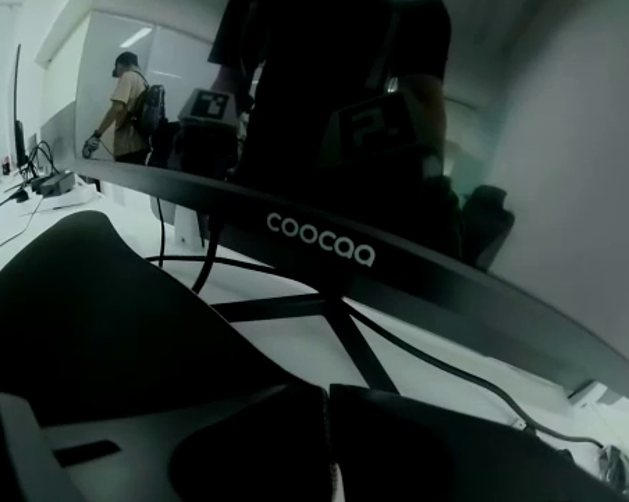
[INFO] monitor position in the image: (316,248)
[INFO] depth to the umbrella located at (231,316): can't see any umbrella
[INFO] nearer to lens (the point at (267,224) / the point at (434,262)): the point at (434,262)
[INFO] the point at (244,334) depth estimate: 5.8 in
